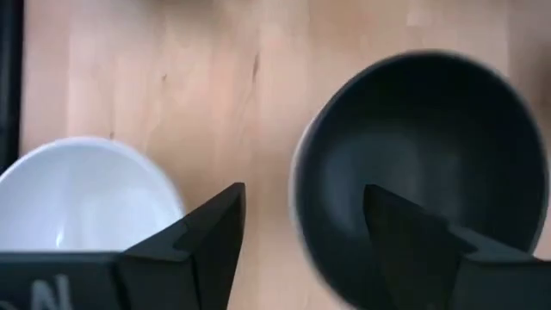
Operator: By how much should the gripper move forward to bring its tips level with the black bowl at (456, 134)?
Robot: 9.9 cm or so.
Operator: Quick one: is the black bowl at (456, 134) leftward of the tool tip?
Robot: no
